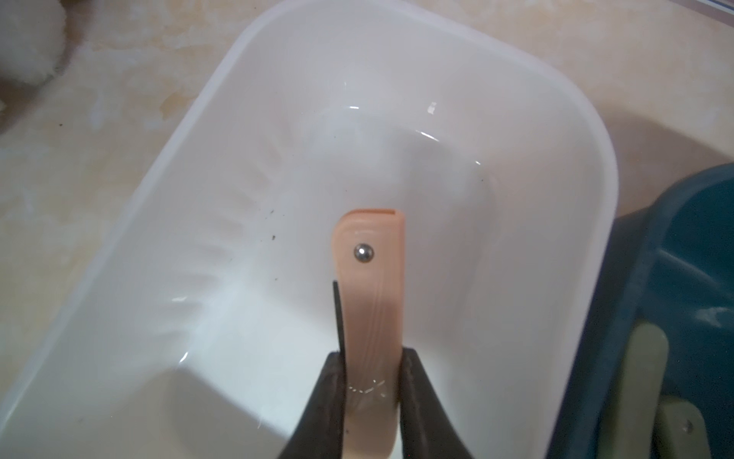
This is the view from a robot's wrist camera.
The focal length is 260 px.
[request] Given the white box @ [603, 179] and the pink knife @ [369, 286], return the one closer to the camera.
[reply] pink knife
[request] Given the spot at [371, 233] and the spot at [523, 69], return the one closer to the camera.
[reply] spot at [371, 233]
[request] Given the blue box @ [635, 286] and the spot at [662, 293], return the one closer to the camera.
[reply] blue box @ [635, 286]
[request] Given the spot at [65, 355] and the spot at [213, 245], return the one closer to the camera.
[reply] spot at [65, 355]
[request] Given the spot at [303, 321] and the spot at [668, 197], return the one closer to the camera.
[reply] spot at [668, 197]
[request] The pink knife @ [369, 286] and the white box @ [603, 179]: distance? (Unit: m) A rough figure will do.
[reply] 0.10
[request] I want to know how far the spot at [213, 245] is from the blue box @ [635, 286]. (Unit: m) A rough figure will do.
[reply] 0.18
